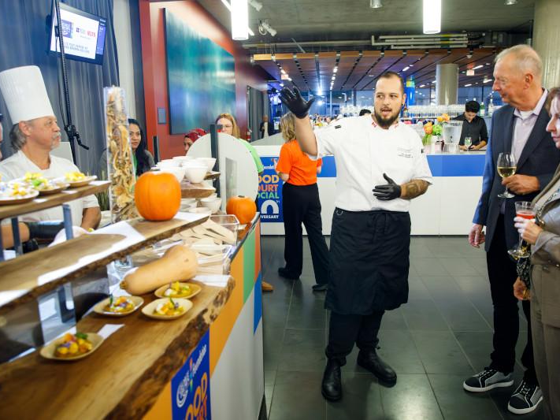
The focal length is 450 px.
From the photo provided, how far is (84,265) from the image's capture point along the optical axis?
0.96 metres

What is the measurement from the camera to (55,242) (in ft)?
4.07

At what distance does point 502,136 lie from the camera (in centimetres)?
254

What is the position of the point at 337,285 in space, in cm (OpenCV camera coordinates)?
(34, 44, 262)

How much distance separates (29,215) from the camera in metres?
2.37

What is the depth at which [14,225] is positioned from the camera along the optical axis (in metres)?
1.18

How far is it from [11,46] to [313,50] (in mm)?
12244

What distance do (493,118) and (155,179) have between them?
2.12m

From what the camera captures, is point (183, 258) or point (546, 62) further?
point (546, 62)

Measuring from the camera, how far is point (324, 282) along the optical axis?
4.40 m

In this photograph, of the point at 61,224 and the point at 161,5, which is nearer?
the point at 61,224

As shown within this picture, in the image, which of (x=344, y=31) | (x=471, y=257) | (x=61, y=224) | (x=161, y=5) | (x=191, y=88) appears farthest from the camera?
(x=344, y=31)

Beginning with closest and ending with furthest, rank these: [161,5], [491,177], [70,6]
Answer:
[491,177]
[70,6]
[161,5]

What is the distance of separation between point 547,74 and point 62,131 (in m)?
8.97

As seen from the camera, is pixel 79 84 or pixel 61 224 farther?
pixel 79 84

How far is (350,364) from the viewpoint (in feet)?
9.84

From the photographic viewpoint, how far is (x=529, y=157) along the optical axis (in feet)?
7.89

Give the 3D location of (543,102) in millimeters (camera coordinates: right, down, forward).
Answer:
(1414, -578, 2375)

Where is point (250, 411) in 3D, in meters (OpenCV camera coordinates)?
(-0.15, 0.99, 2.18)

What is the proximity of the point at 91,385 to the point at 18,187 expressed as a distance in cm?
47

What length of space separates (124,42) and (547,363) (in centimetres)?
638

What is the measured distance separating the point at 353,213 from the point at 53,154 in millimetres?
2987

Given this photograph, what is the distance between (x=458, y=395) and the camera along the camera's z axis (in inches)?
104
